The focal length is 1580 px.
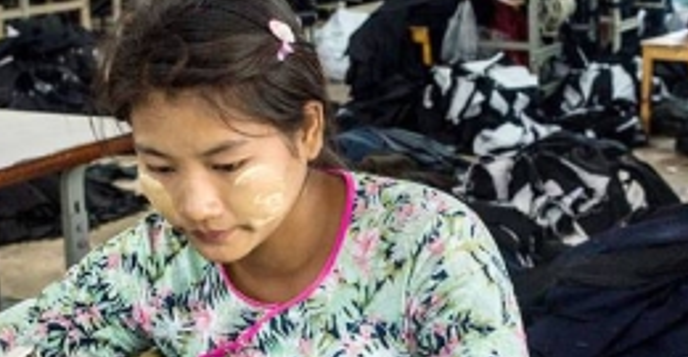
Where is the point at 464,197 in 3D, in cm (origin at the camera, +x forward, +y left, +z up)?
(507, -39, -6)

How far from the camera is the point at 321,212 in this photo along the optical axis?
1563mm

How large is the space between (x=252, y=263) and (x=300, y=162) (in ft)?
0.47

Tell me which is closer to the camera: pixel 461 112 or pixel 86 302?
pixel 86 302

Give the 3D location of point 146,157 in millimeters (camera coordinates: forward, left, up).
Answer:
(1433, 178, 19)

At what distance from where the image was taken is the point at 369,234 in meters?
1.54

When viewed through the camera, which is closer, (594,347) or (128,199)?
(594,347)

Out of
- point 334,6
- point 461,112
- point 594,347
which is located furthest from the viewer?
point 334,6

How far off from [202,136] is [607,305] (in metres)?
2.41

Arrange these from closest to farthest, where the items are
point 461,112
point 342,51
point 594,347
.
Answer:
point 594,347 < point 461,112 < point 342,51

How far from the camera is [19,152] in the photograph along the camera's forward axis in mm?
3108

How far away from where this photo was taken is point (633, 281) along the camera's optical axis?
3696mm

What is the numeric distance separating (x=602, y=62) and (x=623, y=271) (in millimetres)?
3755

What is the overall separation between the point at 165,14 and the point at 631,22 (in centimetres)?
749

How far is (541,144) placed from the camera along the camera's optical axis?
516 centimetres

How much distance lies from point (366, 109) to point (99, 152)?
11.6 ft

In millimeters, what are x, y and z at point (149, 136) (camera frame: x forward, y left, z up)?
(1422, 174, 38)

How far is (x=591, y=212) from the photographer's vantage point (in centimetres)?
478

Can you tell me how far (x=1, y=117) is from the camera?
3493 mm

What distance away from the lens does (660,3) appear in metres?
9.18

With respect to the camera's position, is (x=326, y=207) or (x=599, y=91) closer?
(x=326, y=207)

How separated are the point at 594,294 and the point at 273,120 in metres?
2.37

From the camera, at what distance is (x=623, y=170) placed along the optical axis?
4.94 m
